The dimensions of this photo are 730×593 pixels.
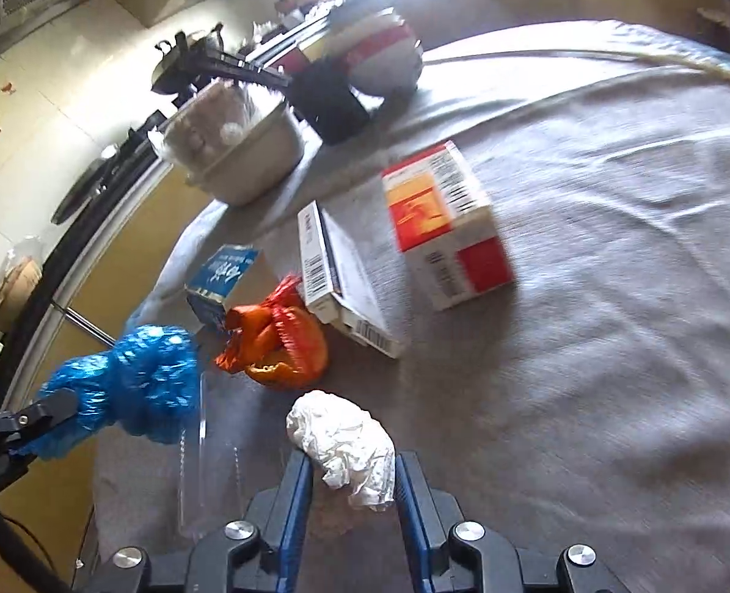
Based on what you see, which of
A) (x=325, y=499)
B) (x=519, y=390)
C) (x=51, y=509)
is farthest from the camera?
(x=51, y=509)

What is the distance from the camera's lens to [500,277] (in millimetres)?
177

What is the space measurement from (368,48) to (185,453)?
45.9cm

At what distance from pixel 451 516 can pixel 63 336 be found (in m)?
0.63

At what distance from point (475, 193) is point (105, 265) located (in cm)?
62.1

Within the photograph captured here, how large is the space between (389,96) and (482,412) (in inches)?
17.26

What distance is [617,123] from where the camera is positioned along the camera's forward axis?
0.21 m

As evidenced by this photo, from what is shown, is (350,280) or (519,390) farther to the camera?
(350,280)

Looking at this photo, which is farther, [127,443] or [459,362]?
[127,443]

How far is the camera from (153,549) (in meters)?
0.19

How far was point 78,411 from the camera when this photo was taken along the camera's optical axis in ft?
0.54

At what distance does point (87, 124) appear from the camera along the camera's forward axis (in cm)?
94.1

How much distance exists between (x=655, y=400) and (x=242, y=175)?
465mm

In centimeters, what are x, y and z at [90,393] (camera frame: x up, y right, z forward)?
(-5.1, -16.3, 17.5)

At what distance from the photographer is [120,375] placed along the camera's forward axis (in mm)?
177

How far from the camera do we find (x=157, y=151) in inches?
17.61

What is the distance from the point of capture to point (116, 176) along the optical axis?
59.7cm

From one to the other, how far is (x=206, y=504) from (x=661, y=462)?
244 millimetres

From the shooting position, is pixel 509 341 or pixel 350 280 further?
pixel 350 280

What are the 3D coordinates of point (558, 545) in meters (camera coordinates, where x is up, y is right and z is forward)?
(-0.083, 0.070, 0.097)

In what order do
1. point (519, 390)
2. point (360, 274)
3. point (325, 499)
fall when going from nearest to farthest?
1. point (325, 499)
2. point (519, 390)
3. point (360, 274)

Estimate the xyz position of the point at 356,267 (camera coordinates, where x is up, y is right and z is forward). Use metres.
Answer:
(0.018, -0.005, 0.232)

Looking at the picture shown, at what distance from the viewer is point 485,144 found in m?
0.28
